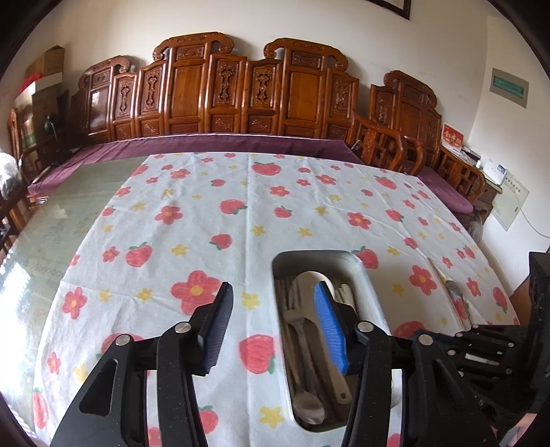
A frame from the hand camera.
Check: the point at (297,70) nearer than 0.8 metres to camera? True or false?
false
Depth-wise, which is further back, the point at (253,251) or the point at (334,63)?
the point at (334,63)
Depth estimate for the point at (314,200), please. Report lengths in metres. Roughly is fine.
0.46 metres
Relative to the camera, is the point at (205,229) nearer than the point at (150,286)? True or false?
false
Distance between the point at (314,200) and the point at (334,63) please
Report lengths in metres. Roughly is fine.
1.13 metres
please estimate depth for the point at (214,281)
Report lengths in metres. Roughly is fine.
0.28 metres
